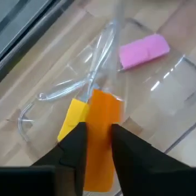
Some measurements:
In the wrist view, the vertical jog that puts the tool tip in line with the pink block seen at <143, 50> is 0.038 metres up.
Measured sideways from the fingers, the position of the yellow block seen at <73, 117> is 0.024 metres left.
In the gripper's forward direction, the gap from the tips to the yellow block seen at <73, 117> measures 0.128 metres.
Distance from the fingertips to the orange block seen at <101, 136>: 0.012 metres.
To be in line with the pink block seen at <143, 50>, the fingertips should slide 0.073 metres right.
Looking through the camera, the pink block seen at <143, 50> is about 0.241 metres away.
